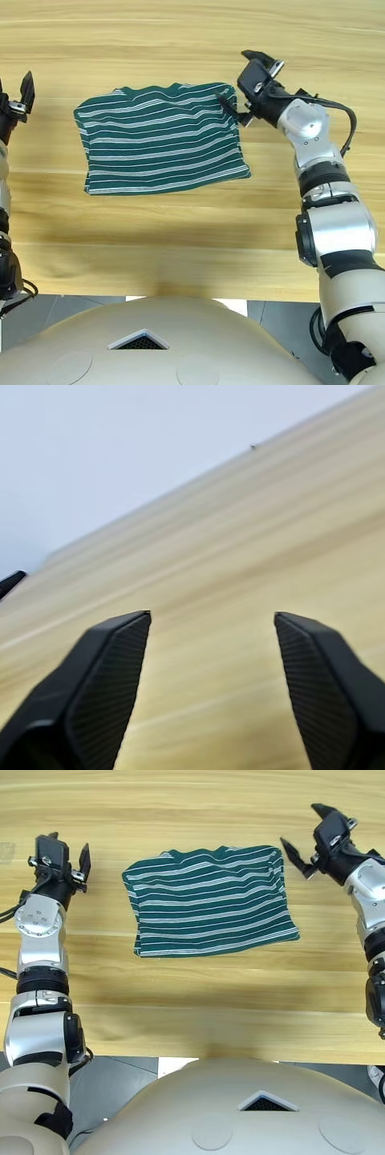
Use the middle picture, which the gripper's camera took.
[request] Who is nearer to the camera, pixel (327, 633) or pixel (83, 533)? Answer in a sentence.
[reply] Checking pixel (327, 633) against pixel (83, 533), the one with less depth is pixel (327, 633).
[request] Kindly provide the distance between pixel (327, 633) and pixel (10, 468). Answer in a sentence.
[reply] The distance separating pixel (327, 633) and pixel (10, 468) is roughly 81.1 cm.
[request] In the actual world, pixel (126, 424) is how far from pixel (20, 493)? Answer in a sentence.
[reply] The distance from pixel (126, 424) to pixel (20, 493) is 34.2 cm.
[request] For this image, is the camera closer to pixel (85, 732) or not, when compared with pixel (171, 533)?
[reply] yes
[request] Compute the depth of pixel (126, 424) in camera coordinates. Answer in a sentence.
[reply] Judging by eye, pixel (126, 424) is 59.2 cm from the camera.
